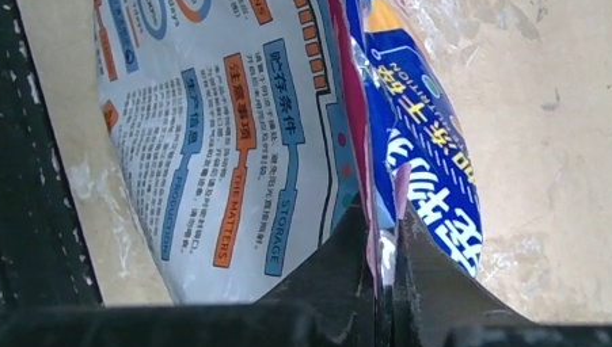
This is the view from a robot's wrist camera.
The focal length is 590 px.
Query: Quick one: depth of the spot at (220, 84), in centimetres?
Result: 19.7 centimetres.
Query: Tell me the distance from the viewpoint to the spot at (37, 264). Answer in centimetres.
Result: 36.2 centimetres.
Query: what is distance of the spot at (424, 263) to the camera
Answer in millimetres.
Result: 96 millimetres.
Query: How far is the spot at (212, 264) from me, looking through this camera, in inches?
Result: 7.8 inches.
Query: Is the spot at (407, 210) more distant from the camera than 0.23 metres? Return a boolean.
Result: False
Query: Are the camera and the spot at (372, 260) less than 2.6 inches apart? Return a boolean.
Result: False
